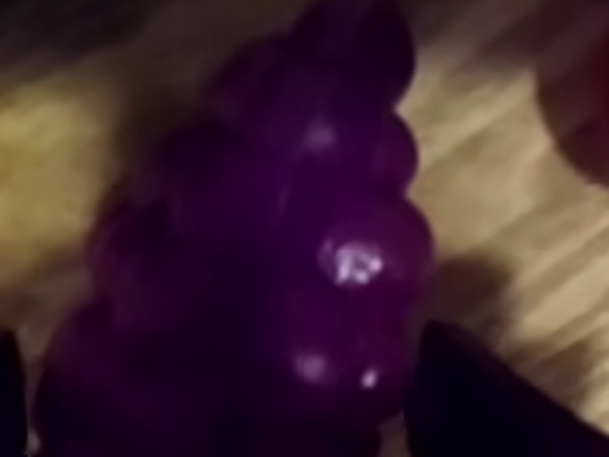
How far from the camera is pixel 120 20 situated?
14.3cm

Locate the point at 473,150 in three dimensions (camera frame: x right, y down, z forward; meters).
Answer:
(0.032, -0.014, 0.153)

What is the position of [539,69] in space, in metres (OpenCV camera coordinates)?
(0.044, -0.028, 0.146)

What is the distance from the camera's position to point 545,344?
170 mm

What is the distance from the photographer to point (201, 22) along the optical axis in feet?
0.469

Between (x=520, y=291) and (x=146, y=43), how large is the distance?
3.48 inches

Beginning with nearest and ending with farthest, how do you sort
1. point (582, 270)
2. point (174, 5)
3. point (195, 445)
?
point (195, 445) → point (174, 5) → point (582, 270)

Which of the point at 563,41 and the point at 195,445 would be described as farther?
the point at 563,41

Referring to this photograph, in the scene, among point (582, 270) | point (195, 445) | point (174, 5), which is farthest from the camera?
point (582, 270)

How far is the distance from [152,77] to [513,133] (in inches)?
2.67

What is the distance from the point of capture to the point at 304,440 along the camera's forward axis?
0.106 m

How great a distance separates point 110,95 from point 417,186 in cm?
6.0

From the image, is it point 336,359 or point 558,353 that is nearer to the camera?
point 336,359

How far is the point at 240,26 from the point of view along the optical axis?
0.143 meters

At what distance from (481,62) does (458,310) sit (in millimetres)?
51

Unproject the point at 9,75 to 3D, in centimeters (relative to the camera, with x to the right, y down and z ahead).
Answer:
(-5.5, -2.9, 14.7)

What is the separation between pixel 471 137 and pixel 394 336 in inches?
2.08

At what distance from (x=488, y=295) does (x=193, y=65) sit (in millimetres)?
74

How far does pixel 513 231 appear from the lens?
0.159m

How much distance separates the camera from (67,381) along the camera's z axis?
0.359ft

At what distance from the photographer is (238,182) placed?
108 mm

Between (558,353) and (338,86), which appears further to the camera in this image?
(558,353)

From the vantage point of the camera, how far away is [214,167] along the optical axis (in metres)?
0.109
